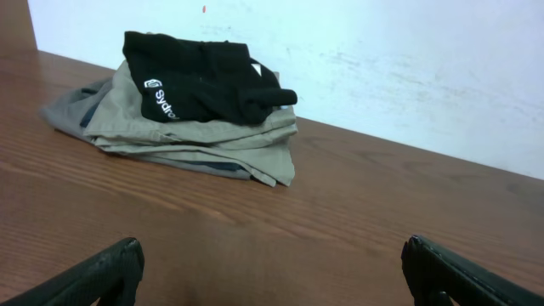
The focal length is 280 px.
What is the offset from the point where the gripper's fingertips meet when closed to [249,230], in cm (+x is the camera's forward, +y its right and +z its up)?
(22.6, -2.7, -5.6)

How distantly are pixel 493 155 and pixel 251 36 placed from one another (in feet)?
1.974

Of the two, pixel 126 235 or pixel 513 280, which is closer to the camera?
pixel 126 235

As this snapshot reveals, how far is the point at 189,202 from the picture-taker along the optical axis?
1.098 feet

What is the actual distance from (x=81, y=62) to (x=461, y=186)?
829 mm

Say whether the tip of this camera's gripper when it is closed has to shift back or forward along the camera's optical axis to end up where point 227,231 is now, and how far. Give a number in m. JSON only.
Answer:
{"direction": "forward", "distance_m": 0.217}

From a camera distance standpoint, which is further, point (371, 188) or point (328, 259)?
point (371, 188)

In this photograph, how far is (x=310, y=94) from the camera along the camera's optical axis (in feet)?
1.932

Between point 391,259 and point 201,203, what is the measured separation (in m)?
0.241

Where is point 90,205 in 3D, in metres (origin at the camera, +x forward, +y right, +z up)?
(0.297, -0.199, -0.056)

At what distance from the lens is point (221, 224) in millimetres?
318

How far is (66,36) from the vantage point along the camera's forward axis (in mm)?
575

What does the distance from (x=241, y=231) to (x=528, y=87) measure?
624mm

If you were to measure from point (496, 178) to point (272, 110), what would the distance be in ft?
1.789

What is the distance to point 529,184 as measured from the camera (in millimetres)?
612

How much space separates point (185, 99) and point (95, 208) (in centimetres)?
16.5

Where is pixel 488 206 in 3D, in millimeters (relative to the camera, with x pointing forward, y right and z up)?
(491, 386, -96)

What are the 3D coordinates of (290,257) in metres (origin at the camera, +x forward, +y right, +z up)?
(0.302, 0.018, -0.114)

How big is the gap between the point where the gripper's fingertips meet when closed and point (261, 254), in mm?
216

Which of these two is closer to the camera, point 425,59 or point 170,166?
point 170,166

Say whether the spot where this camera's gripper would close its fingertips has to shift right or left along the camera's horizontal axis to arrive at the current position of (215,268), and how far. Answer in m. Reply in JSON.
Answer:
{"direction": "left", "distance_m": 0.057}

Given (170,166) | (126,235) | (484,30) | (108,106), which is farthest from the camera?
(484,30)

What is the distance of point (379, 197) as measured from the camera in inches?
17.20

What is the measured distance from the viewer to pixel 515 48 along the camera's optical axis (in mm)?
505

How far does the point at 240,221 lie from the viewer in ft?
1.082

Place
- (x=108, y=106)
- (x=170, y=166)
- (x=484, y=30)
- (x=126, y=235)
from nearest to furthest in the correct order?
(x=126, y=235) < (x=108, y=106) < (x=170, y=166) < (x=484, y=30)

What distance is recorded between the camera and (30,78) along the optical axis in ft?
1.604
